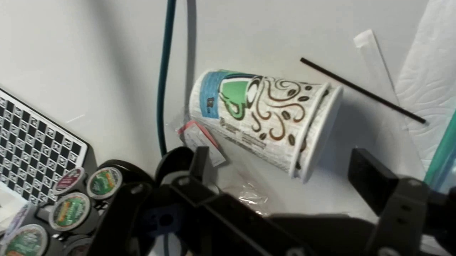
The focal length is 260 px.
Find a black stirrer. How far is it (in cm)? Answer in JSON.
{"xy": [363, 90], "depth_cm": 23.3}
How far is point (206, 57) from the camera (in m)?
0.285
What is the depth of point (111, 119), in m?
0.405
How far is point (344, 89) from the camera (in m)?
0.240
